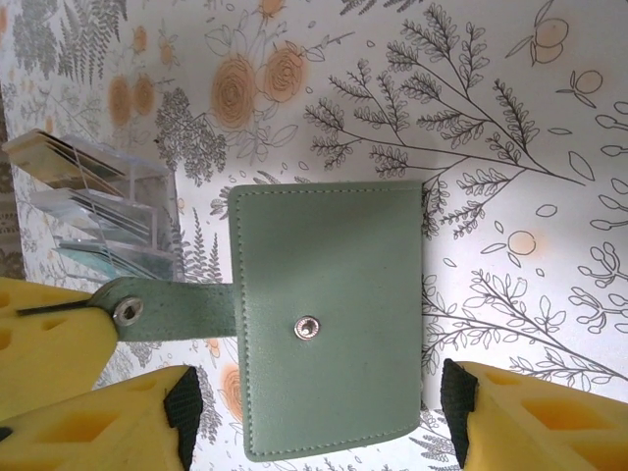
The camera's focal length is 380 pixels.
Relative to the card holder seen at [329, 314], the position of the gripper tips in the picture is lower.
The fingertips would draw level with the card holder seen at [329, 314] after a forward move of 5 centimetres.
